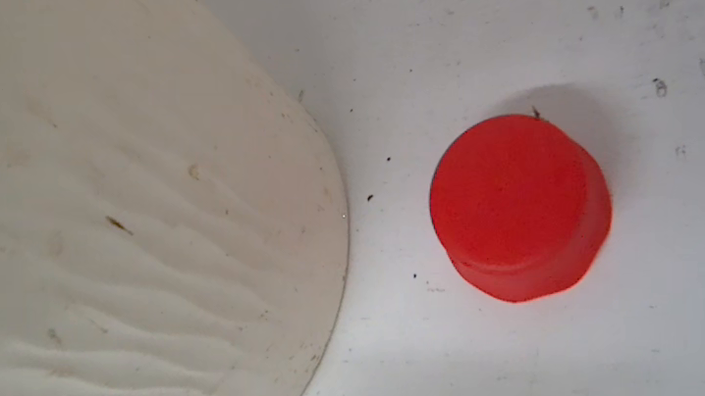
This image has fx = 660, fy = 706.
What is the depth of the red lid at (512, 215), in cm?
25.1
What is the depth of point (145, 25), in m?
0.215
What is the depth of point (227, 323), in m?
0.251
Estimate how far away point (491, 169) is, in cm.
27.4
